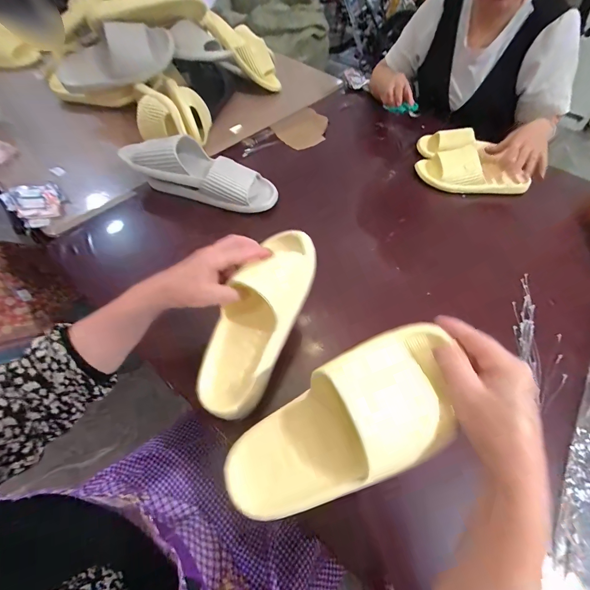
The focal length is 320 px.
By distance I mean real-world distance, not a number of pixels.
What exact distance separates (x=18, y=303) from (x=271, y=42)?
1.311 metres

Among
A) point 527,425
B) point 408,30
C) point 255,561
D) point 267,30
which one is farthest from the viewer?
point 267,30

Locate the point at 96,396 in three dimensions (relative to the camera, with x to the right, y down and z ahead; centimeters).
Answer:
(-23.1, 11.9, 36.9)

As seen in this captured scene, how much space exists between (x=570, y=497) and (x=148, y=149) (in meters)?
0.831

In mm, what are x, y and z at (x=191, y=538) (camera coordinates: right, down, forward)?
(-141, 332, 433)

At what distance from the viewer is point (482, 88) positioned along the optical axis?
857 mm

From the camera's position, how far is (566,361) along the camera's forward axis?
485 mm

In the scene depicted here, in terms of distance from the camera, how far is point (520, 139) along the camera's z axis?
70.3 cm

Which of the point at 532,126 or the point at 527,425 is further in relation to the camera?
the point at 532,126

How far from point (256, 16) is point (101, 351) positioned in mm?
1506

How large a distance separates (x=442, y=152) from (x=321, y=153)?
29.0 centimetres

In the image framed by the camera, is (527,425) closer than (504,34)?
Yes

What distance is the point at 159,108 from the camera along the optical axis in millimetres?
681

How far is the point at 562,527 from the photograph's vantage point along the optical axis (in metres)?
0.366

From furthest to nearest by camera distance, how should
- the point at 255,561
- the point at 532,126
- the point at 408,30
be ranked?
the point at 408,30 → the point at 532,126 → the point at 255,561

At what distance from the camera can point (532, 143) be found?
2.241ft

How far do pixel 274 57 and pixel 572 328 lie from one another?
1045mm

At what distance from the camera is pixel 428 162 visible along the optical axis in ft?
2.443

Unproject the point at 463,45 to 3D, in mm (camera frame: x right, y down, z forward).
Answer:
(451, -667, 839)

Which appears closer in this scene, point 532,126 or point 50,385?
point 50,385

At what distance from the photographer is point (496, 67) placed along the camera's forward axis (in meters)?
0.830

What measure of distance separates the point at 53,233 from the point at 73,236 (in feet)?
0.162

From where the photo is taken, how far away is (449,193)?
0.722 metres
